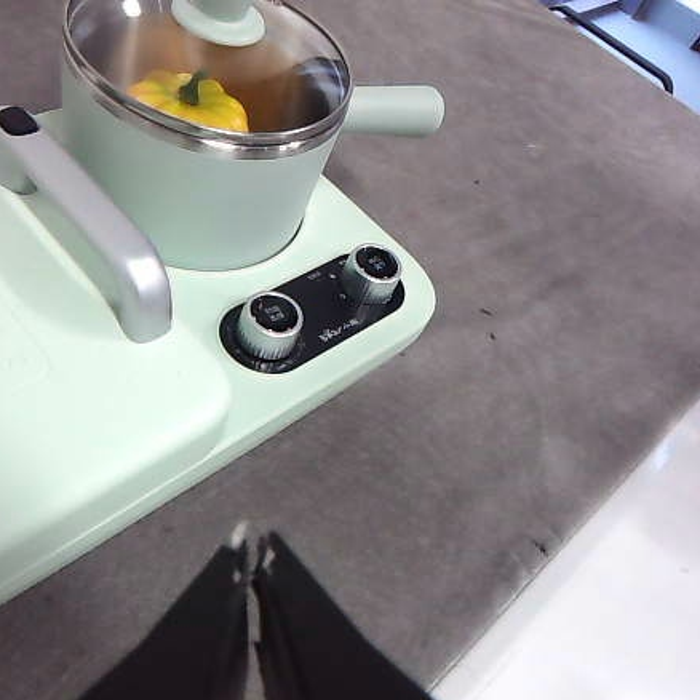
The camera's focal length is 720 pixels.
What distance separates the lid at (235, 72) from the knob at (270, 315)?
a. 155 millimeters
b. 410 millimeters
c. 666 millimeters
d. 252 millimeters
a
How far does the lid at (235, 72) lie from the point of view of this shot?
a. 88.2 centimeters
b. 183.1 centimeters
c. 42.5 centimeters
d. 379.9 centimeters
c
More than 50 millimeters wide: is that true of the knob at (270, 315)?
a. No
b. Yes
a
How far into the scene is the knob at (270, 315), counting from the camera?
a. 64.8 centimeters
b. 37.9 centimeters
b
